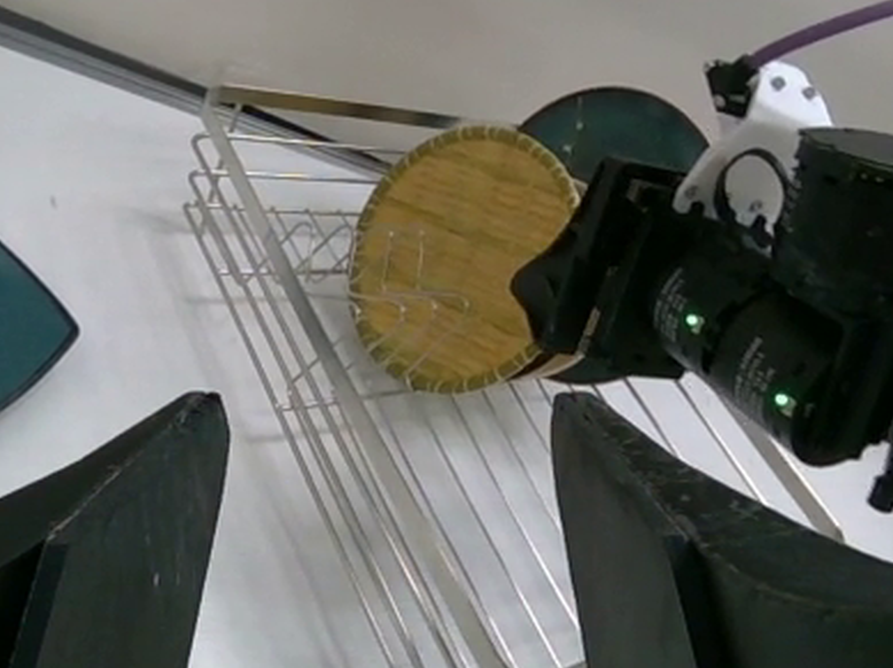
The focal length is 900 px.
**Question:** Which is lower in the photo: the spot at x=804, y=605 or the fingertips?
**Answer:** the spot at x=804, y=605

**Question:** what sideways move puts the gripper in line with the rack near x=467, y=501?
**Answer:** 37 mm to the right

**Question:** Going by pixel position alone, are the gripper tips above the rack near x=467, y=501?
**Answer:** yes

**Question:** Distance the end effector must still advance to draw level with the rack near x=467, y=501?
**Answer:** 185 mm

